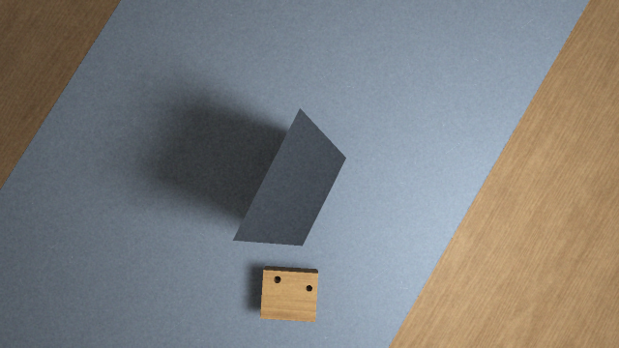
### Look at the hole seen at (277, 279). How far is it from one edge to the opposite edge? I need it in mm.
9 millimetres

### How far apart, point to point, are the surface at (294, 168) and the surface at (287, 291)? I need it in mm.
185 millimetres

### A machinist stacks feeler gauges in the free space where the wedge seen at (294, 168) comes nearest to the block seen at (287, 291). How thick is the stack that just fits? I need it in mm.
30 millimetres

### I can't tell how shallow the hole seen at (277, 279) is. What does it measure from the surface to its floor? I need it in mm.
17 millimetres

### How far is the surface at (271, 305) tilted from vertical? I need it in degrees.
90 deg

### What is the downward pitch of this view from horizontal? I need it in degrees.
87 deg

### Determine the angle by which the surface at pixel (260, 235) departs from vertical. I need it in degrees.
20 deg

